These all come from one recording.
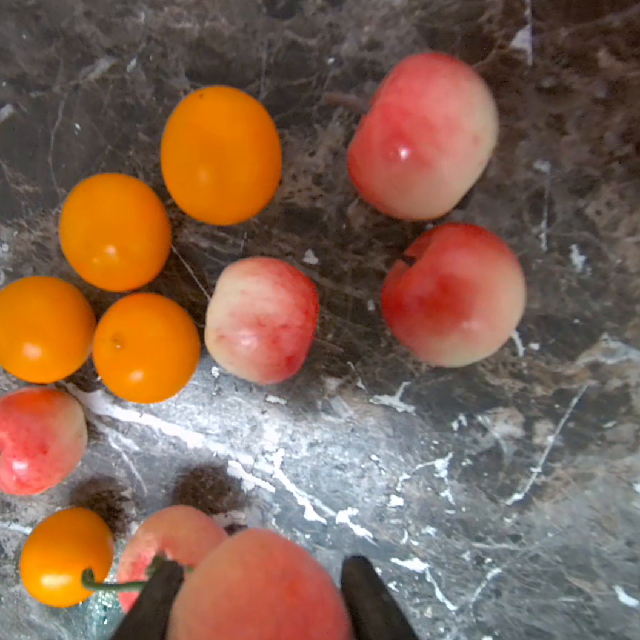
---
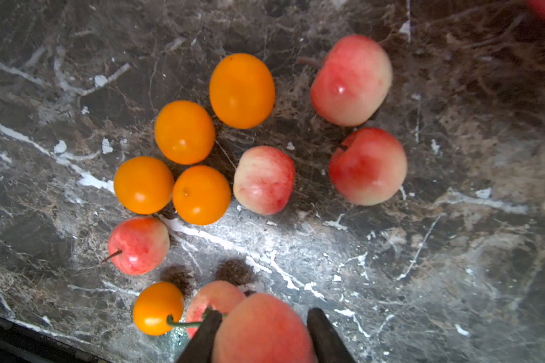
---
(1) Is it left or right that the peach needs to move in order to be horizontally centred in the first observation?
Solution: left
